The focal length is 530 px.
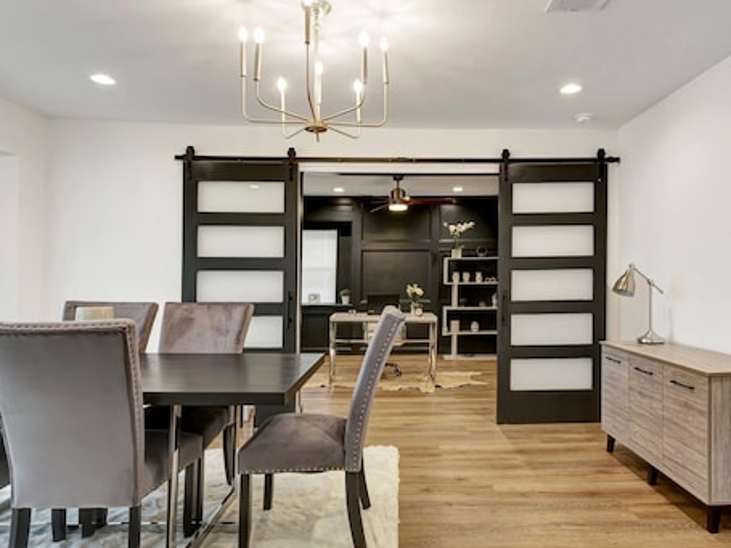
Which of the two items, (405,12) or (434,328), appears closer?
(405,12)

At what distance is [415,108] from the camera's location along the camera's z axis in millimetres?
4035

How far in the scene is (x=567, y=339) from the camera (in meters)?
4.55

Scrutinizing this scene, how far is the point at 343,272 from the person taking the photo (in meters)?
8.72

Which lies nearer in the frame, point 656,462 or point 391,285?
point 656,462

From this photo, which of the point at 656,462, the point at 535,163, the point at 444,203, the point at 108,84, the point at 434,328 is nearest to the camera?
the point at 656,462

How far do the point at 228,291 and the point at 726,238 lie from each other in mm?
3816

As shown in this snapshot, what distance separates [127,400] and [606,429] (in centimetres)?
314

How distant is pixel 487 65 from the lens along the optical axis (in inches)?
123

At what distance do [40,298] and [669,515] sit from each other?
4.87m

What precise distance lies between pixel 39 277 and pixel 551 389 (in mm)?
4451

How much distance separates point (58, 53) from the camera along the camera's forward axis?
321 centimetres

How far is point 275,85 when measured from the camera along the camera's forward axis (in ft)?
11.8

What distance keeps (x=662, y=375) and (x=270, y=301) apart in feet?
10.4

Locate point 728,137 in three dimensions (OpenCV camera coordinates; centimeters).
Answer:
(215, -81, 293)

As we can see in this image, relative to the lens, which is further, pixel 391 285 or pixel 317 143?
pixel 391 285

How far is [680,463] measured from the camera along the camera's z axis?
8.86ft

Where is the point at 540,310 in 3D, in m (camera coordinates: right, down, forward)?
(1.55, 0.32, 4.54)

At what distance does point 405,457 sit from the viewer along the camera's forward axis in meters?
3.69

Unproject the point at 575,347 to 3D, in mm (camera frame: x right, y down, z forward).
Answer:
(1860, 651, 4533)

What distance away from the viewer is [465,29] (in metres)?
2.66

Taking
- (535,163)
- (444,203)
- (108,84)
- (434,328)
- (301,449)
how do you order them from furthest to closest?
1. (444,203)
2. (434,328)
3. (535,163)
4. (108,84)
5. (301,449)

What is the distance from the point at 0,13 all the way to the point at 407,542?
3227mm
